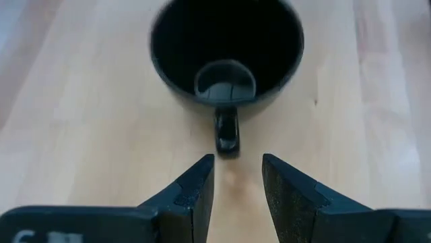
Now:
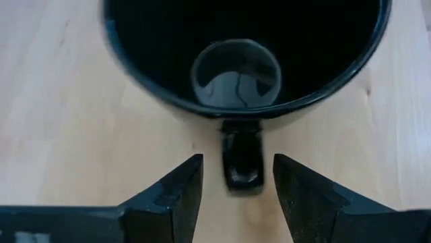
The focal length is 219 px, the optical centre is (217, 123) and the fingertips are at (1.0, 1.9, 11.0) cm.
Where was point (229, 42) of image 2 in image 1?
[221, 61]
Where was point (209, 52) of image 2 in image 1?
[206, 70]
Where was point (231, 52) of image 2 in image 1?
[222, 68]
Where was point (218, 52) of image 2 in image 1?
[212, 71]
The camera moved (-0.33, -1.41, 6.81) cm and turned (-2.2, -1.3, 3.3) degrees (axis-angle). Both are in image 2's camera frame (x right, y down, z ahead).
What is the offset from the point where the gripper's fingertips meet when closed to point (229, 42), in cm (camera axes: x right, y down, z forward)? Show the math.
In image 1: (221, 61)
Lens distortion: small, but the parallax is too slight for a reliable depth
Depth ≈ 16.6 cm
Right of the camera = (x - centre x) * depth / focal length = (229 - 217) * 16.6 / 219 = 0.9 cm
Down from the camera = (y - centre y) * depth / focal length = (42 - 123) * 16.6 / 219 = -6.1 cm
Offset = (right, down, depth) - fingertips = (0.9, -6.1, 16.6) - (1.0, 1.9, 11.0) = (-0.1, -8.0, 5.6) cm
Between the fingers? no
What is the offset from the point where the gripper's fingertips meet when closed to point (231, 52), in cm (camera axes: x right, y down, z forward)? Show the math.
In image 1: (222, 68)
Lens distortion: small
Without the rotation = (222, 68) rotated by (2.2, 1.3, -3.3) degrees = (224, 59)
Parallax in x = 224 - 231 = -7 px, too small to triangulate
Depth ≈ 16.7 cm
Right of the camera = (x - centre x) * depth / focal length = (231 - 217) * 16.7 / 219 = 1.1 cm
Down from the camera = (y - centre y) * depth / focal length = (52 - 123) * 16.7 / 219 = -5.4 cm
Offset = (right, down, depth) - fingertips = (1.1, -5.4, 16.7) - (1.0, 1.9, 11.0) = (0.1, -7.3, 5.7) cm
Between the fingers? no
